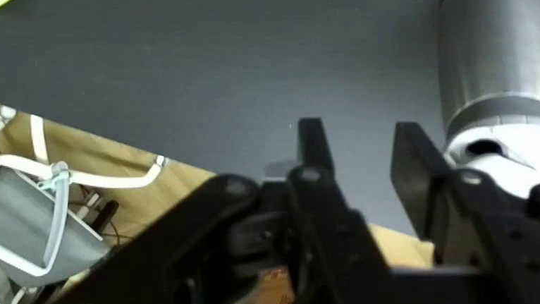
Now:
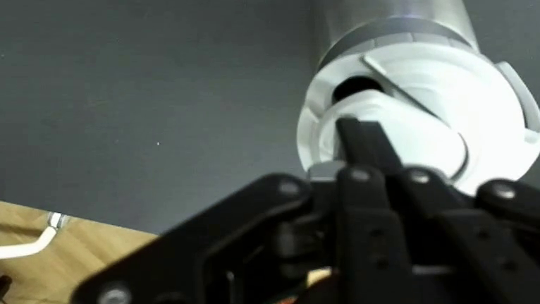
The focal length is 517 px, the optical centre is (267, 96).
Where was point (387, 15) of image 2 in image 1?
[507, 90]
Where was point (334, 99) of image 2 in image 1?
[466, 150]
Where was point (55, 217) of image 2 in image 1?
[160, 158]
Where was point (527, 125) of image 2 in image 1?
out of view
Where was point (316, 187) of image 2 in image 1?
on the gripper
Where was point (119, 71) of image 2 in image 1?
[267, 69]
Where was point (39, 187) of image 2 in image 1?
[190, 149]
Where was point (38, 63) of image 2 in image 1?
[204, 57]
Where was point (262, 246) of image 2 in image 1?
on the gripper
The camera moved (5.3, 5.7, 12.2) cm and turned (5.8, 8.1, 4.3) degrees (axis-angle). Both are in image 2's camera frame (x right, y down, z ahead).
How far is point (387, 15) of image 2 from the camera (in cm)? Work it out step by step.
Match in image 1: (507, 90)
Lens distortion: small
Corrected for the turn = (507, 90) rotated by (-5.8, -8.1, -4.3) degrees = (424, 127)
Parallax in y = 127 - 15 = 112 px
Pixels from centre = 127 - 96 = 31 px
Depth = (focal length * move down - pixels from centre * move ahead) / parallax = (517 * 5.7 - 31 * 12.2) / 112 = (2946.9 - 378.2) / 112 = 2568.7 / 112 = 22.9 cm
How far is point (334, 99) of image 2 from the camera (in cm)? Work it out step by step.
Match in image 1: (466, 150)
Lens distortion: small
Corrected for the turn = (466, 150) rotated by (-5.8, -8.1, -4.3) degrees = (393, 188)
Parallax in y = 188 - 99 = 89 px
Pixels from centre = 188 - 96 = 92 px
Depth = (focal length * move down - pixels from centre * move ahead) / parallax = (517 * 5.7 - 92 * 12.2) / 89 = (2946.9 - 1122.4) / 89 = 1824.5 / 89 = 20.5 cm
